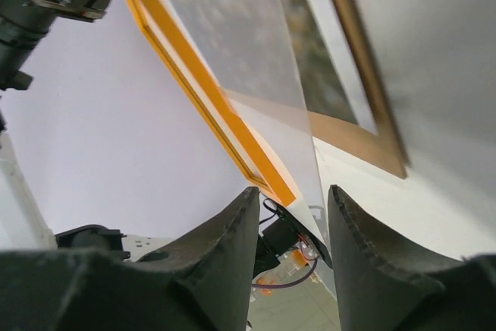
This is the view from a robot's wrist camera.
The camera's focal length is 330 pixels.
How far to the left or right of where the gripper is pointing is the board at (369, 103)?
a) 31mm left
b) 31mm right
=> b) 31mm right
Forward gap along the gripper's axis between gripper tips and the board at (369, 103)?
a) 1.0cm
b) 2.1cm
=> b) 2.1cm
